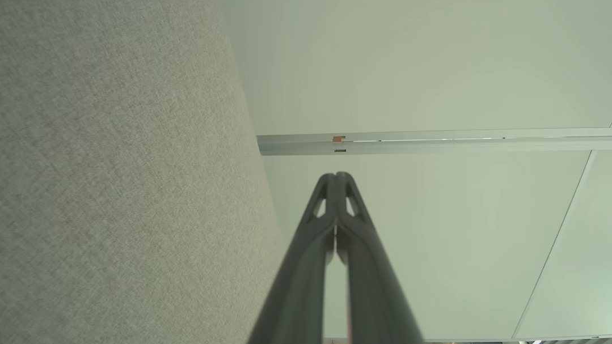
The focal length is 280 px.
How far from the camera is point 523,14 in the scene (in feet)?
1.67

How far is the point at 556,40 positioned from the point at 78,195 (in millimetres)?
798

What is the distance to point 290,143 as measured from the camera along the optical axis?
2.592 ft

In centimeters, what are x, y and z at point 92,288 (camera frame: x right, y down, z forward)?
(-12.3, 6.7, 16.4)

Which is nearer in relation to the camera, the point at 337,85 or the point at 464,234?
the point at 337,85

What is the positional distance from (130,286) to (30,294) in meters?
0.06

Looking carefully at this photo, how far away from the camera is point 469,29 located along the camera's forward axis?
549mm

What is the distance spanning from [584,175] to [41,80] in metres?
1.05

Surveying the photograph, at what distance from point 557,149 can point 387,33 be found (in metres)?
0.54

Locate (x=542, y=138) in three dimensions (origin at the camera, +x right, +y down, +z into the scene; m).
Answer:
(0.597, -0.084, 0.639)

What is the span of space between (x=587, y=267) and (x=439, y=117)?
31.22 inches

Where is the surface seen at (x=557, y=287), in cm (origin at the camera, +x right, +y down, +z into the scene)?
(90.6, 42.1, 90.7)

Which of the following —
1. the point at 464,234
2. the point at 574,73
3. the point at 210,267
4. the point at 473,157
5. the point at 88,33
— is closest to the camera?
the point at 88,33

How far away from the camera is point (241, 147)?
0.37 metres

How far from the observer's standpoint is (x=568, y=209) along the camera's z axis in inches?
29.57

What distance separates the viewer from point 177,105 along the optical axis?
0.24 meters

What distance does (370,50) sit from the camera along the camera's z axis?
61.7 cm

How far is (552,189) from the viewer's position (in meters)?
0.72

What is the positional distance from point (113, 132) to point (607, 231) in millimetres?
1222

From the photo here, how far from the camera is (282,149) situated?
31.73 inches

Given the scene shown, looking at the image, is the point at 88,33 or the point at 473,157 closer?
the point at 88,33

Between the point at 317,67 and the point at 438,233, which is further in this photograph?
the point at 438,233

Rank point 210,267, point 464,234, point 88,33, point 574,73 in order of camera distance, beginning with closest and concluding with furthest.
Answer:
point 88,33 < point 210,267 < point 574,73 < point 464,234
